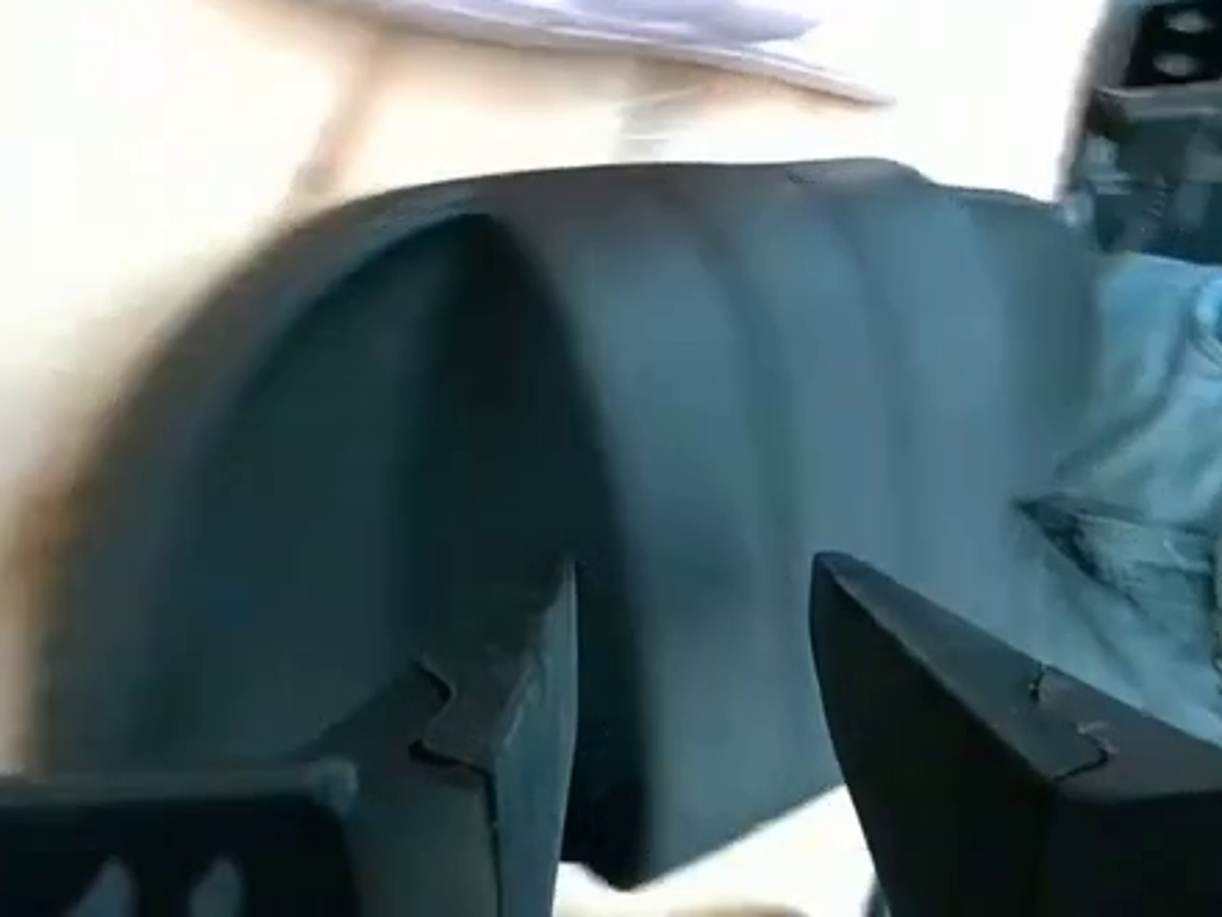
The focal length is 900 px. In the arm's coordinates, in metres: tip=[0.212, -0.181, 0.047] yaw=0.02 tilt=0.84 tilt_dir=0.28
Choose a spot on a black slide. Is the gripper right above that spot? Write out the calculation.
Black slide: at (659, 373)
Going straight down, the gripper lands at: (623, 563)
Error right in the picture: about 0.009 m
Error up in the picture: about 0.024 m
Picture right, in the arm's axes = (cos(yaw), sin(yaw)) = (cos(0.02), sin(0.02)) = (1.000, 0.020)
Picture up, in the arm's axes = (-sin(yaw), cos(yaw)) = (-0.020, 1.000)
Move = error right * picture right + error up * picture up = 0.009 * (1.000, 0.020) + 0.024 * (-0.020, 1.000) = (0.009, 0.024) m
New position = tip + move = (0.212, -0.181) + (0.009, 0.024) = (0.221, -0.157) m
Length of the move = sqrt(0.009^2 + 0.024^2) = 0.026 m
Lined up (within 0.02 m)? 0.026 >= 0.02, so no
